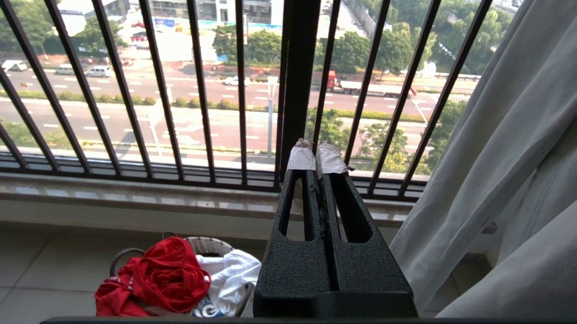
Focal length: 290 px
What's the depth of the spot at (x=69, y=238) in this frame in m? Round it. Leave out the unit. 1.31
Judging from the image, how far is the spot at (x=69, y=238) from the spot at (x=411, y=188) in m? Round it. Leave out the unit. 1.51
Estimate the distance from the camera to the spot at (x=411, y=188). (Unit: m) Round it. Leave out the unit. 1.21
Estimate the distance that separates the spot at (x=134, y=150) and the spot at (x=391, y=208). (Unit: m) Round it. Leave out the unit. 1.06
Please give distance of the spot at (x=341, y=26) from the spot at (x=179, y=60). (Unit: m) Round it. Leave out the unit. 0.49
